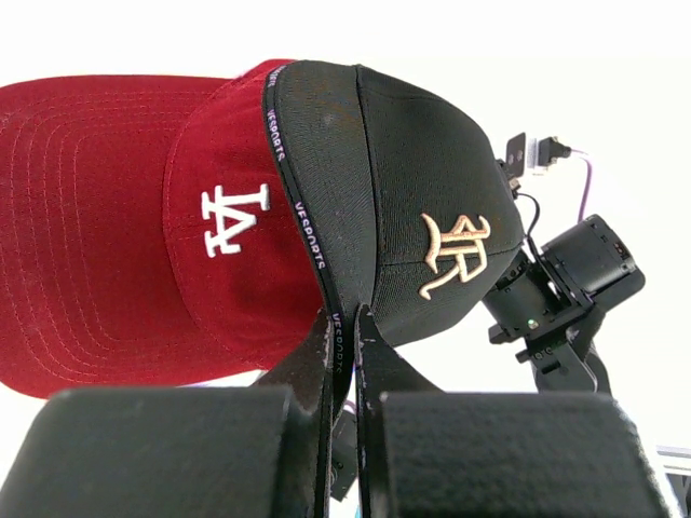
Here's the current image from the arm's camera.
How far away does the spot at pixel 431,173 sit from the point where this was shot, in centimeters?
17.9 cm.

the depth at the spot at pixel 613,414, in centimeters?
3.4 cm.

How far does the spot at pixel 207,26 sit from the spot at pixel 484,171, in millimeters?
380 mm.

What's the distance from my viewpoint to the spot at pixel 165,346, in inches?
7.7 in.

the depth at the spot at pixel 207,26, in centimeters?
44.0 cm.

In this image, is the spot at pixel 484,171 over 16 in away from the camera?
No.

